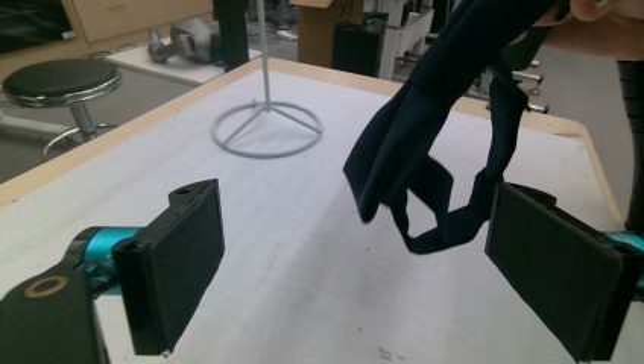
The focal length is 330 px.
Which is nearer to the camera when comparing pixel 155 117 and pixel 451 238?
pixel 451 238

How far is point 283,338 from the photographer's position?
210 millimetres

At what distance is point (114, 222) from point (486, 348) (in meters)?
0.302

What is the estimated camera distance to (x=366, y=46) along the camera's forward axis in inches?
78.96

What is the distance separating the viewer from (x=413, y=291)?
24.1 cm

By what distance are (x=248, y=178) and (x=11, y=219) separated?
20.2cm

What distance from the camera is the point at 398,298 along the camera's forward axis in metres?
0.237

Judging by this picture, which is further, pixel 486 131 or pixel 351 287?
pixel 486 131

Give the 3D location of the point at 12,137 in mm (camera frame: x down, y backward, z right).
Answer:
(-207, -1518, -1433)

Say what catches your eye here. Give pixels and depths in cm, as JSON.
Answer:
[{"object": "cloth", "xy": [424, 143], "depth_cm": 11.8}]

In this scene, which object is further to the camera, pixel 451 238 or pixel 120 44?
pixel 120 44

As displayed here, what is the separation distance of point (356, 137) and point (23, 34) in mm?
2639

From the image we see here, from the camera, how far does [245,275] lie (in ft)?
0.810

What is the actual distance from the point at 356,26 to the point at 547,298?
2.243m

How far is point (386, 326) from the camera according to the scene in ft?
0.719

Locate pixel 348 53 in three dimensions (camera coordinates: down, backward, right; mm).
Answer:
(-809, -2077, 166)

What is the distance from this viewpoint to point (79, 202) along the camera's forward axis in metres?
0.300

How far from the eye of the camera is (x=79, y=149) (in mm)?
395
